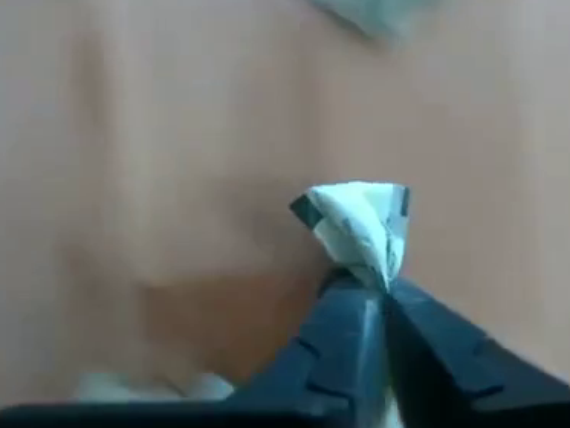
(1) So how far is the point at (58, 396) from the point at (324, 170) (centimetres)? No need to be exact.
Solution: 7 cm
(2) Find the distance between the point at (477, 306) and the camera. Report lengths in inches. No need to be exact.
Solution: 4 in
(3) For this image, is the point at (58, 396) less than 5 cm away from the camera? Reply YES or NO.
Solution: NO
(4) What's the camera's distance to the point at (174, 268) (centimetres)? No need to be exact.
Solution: 10 cm
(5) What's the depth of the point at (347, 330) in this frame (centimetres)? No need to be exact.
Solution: 8 cm
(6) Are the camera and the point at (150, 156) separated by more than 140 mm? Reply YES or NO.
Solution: NO
